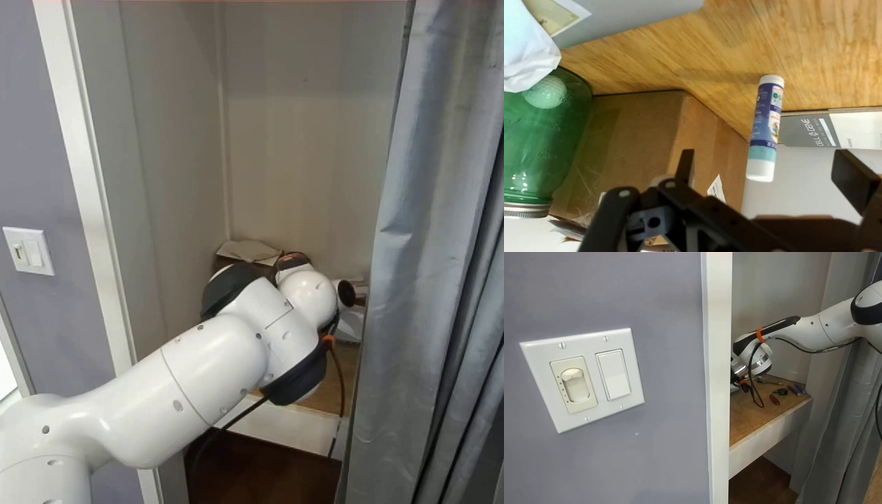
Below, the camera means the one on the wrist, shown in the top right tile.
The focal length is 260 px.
* **the slim tube at (765, 127) aperture needed (centimeters):** 2
* **the slim tube at (765, 127) estimated length (centimeters):** 9
* **estimated depth of the green jar at (532, 140) (centimeters):** 27
